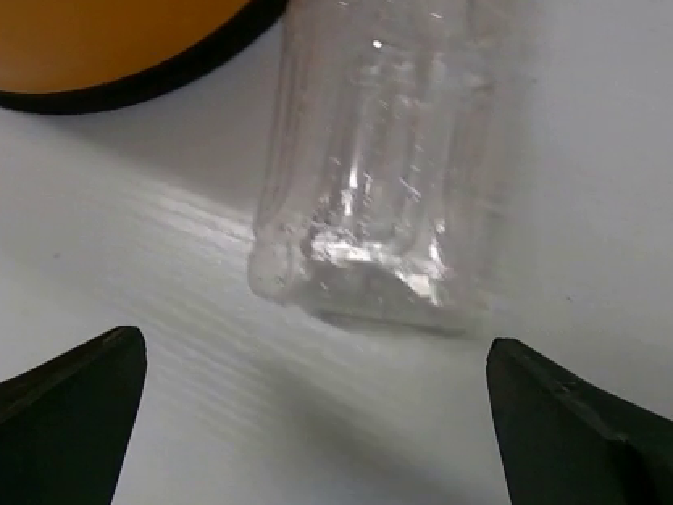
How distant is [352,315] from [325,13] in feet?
0.36

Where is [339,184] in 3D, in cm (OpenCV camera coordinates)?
(0.1, -2.3, 22.0)

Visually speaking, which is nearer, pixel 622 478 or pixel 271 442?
pixel 622 478

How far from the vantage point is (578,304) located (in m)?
0.20

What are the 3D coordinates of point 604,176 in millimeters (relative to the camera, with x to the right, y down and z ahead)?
(85, -24, 202)

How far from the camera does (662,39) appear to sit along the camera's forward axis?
0.20 meters

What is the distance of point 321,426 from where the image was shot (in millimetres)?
209

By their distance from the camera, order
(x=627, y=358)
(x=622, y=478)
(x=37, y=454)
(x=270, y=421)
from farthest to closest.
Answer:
(x=270, y=421) > (x=627, y=358) > (x=37, y=454) > (x=622, y=478)

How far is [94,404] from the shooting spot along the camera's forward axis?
123 millimetres

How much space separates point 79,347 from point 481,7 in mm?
170

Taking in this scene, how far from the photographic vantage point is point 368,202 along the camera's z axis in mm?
217

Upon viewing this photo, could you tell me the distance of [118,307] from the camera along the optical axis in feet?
0.76

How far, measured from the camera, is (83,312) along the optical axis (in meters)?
0.23

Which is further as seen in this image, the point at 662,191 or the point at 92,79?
the point at 92,79

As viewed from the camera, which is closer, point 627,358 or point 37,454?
point 37,454

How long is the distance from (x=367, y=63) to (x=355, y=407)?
0.12 m

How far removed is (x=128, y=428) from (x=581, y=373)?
0.441ft

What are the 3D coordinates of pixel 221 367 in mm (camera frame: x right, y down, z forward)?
(-40, 40, 220)

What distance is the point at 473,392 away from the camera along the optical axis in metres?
0.20

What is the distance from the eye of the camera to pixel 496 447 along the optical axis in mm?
197

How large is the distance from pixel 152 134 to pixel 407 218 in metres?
0.10

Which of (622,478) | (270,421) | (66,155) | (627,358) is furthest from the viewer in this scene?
(66,155)

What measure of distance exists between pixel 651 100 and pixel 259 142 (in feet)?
0.43
